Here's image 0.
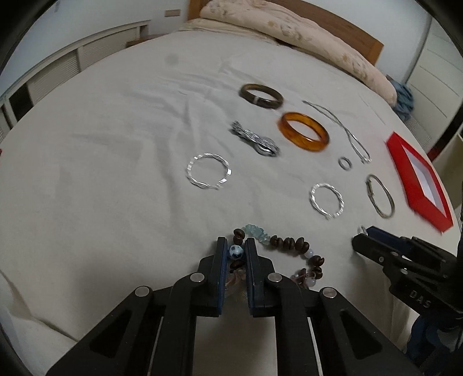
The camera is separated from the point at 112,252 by 9.4 centimeters.
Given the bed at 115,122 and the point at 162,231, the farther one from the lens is the bed at 115,122.
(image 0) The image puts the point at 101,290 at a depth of 7.8 centimeters.
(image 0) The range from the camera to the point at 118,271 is 8.9 centimeters.
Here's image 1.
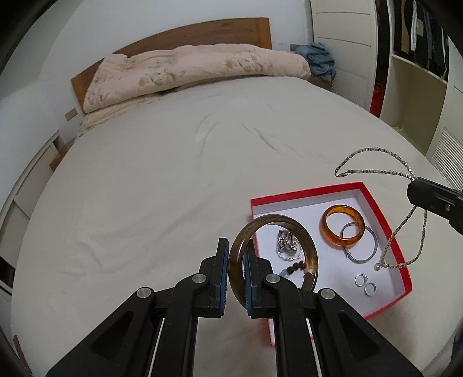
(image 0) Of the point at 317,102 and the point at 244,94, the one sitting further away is the point at 317,102.
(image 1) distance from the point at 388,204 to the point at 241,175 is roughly 31.3 centimeters
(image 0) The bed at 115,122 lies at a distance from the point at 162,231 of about 14.9 centimeters.
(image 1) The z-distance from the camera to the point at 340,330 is 4.3 centimeters.
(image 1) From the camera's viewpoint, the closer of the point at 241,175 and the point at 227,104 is the point at 241,175.
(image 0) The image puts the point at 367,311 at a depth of 10.7 centimeters.
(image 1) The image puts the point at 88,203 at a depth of 36.9 centimeters.
